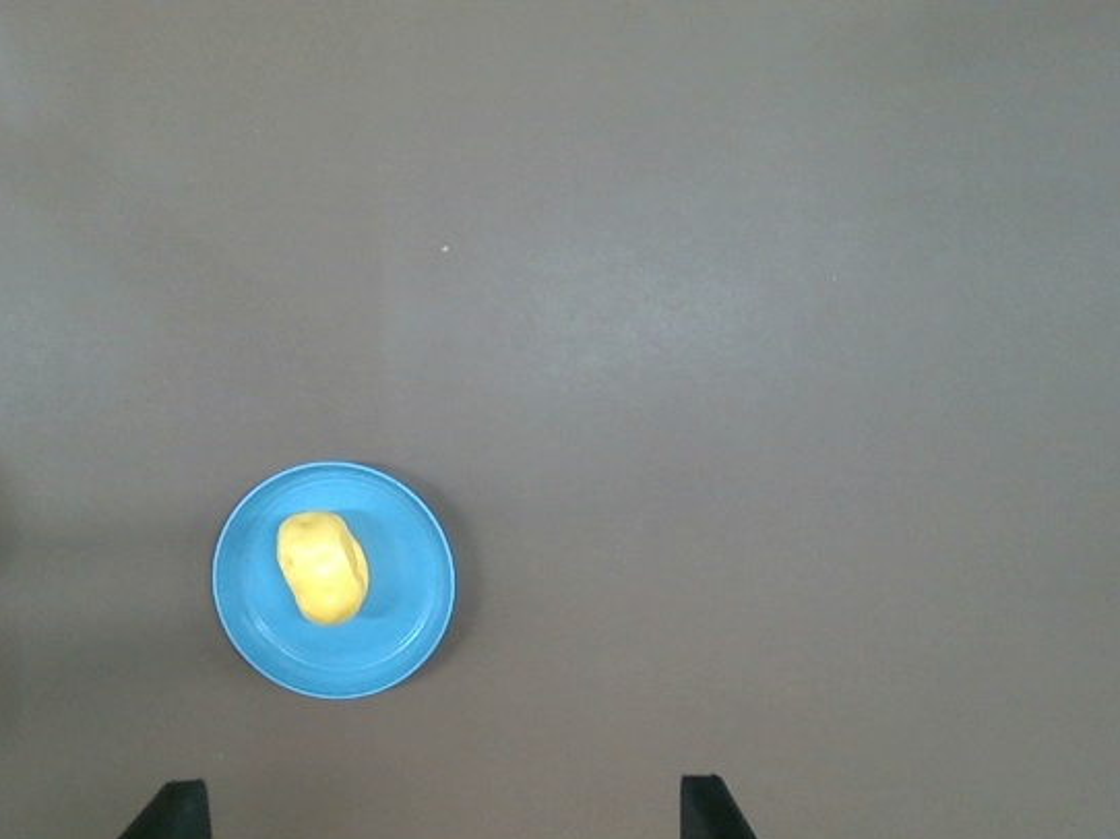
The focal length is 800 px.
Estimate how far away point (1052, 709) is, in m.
0.684
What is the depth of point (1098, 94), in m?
0.619
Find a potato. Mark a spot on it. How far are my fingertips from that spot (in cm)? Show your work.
Where the fingertips would meet: pixel (446, 790), depth ≈ 16.4 cm
Potato: pixel (321, 558), depth ≈ 61.5 cm
Forward = object depth - fingertip depth = 61.5 - 16.4 = 45.1 cm
Right of the fingertips ≈ -12.6 cm
Down from the fingertips ≈ -1.4 cm
Straight-line distance = √(forward² + right² + down²) = √(45.1² + (-12.6)² + (-1.4)²) = 46.8 cm
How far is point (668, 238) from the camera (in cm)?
63.6
